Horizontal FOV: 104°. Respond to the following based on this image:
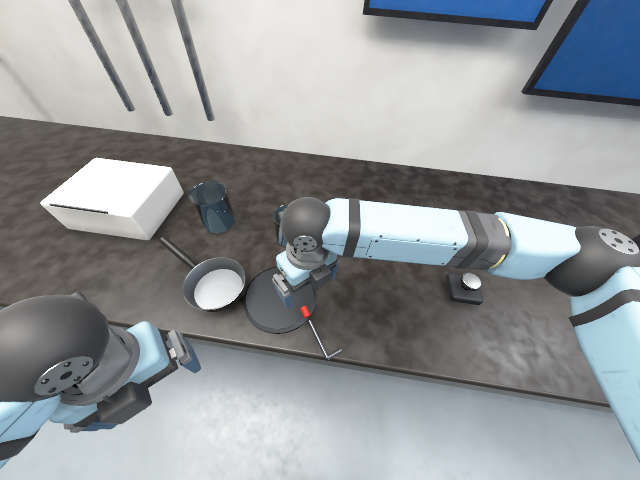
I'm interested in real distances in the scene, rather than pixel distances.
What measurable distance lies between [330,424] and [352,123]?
2003 millimetres

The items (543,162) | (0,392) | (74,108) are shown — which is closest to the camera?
(0,392)

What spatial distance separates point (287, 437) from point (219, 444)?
1.044 ft

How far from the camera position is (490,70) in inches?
63.47

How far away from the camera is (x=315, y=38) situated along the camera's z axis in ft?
5.293

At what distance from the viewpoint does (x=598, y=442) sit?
1.253m

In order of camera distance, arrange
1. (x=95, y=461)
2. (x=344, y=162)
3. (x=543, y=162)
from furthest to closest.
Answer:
(x=543, y=162), (x=95, y=461), (x=344, y=162)

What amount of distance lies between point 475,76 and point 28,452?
10.302 ft

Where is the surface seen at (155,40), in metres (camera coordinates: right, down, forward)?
(-1.145, -1.389, 1.750)

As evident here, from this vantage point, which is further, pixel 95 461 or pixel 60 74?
pixel 60 74

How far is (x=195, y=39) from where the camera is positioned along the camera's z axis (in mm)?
1711

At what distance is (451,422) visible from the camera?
4.191 feet

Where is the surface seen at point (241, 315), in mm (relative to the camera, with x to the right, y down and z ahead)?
(-193, 185, 616)

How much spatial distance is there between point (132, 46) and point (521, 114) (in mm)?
2815

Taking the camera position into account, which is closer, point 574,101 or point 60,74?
point 574,101

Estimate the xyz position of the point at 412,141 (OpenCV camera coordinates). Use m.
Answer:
(0.752, -0.801, 2.044)

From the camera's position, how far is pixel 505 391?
1.816 ft

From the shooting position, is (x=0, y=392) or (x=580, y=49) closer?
(x=0, y=392)

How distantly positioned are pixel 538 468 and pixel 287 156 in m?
1.841

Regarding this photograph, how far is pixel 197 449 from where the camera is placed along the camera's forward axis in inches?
46.01

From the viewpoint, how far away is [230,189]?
2.956 feet

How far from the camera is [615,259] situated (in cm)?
31.0

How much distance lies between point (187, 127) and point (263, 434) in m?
2.374
